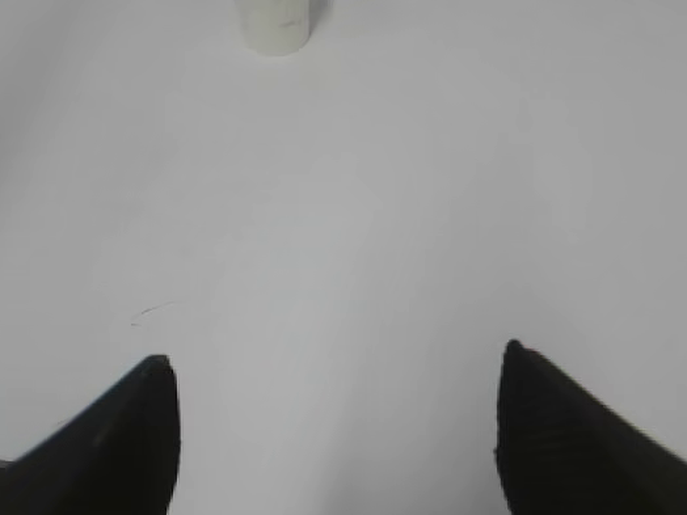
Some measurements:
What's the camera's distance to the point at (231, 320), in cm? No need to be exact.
Approximately 38 cm.
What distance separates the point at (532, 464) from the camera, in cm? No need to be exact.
10 cm, roughly.
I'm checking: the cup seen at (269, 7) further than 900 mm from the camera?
No.
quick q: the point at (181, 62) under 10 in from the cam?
No.
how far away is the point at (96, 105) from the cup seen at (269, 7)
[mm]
About 151 mm, straight-line.
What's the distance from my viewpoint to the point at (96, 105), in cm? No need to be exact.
Maybe 49 cm.
